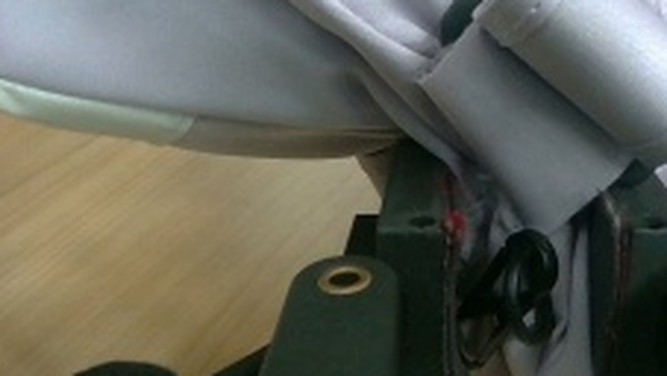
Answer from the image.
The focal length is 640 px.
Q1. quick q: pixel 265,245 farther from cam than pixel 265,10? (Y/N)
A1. Y.

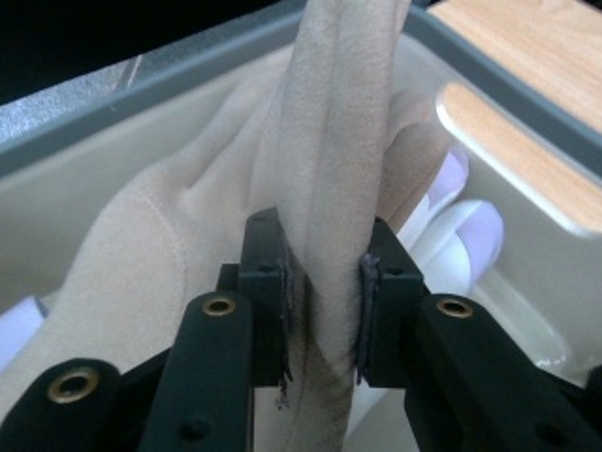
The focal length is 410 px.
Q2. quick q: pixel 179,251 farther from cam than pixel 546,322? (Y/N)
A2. N.

